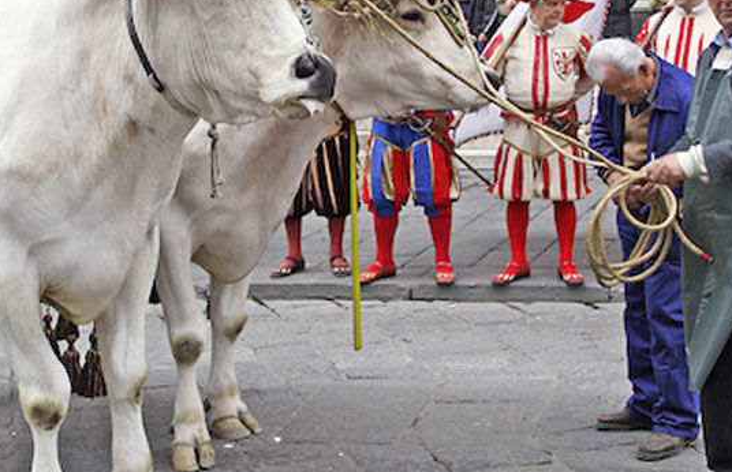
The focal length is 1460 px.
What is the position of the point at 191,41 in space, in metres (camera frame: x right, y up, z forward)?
(-0.52, 0.59, 4.36)

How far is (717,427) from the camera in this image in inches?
198

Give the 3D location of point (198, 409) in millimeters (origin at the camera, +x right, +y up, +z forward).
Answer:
(-653, -678, 5718)

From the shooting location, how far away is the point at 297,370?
725cm

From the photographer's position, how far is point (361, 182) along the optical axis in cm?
978

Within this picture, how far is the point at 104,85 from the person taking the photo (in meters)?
4.51

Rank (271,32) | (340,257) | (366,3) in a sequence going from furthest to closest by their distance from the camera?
1. (340,257)
2. (366,3)
3. (271,32)

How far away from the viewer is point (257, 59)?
426 centimetres

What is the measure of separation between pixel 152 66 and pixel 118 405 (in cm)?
122

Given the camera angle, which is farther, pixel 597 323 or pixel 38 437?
pixel 597 323

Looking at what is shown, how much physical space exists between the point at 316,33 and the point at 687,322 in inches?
77.5

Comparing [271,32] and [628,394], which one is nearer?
[271,32]

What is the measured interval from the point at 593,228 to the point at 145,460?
66.8 inches

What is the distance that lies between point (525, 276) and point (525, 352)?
1961mm

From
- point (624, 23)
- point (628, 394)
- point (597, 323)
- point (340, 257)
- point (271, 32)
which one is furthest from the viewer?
point (624, 23)

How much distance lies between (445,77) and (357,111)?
1.31 ft

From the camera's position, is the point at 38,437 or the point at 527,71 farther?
the point at 527,71

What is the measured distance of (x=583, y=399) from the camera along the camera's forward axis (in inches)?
258

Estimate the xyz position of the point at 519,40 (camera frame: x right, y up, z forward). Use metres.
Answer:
(0.83, 1.06, 7.86)

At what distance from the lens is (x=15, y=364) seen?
467 cm

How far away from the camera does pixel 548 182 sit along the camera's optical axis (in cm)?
944

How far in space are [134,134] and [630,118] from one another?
2149 mm

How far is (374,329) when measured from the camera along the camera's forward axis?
27.3ft
